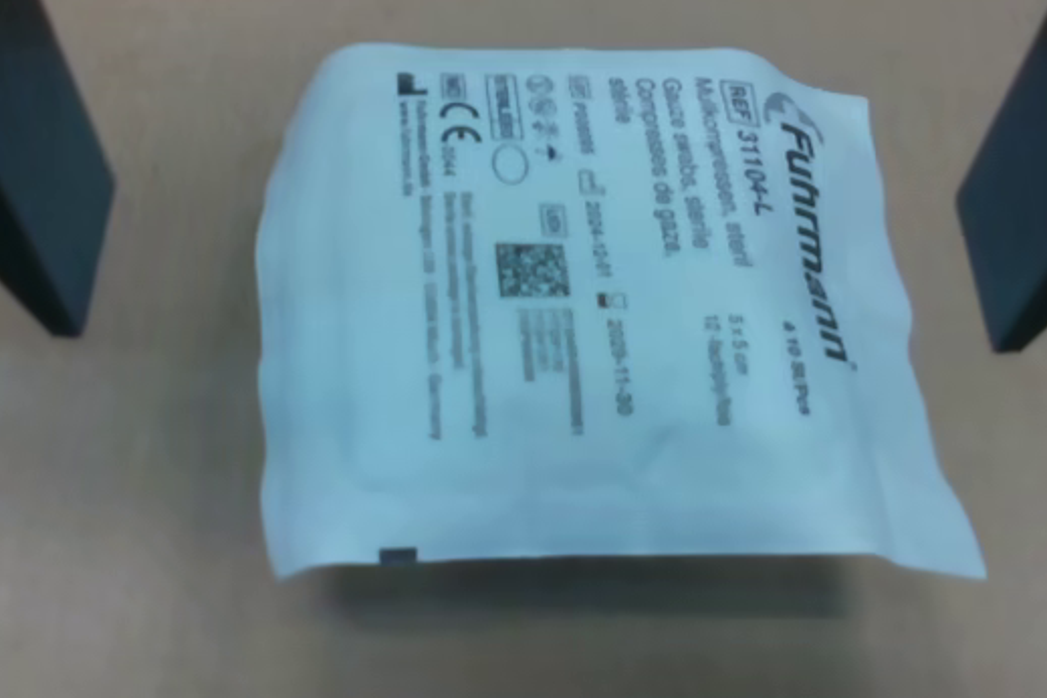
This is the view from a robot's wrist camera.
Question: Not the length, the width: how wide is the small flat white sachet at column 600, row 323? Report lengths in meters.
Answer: It measures about 0.084 m.

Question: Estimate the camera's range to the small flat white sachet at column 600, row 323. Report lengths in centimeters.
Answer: Roughly 14.2 cm from the viewpoint.

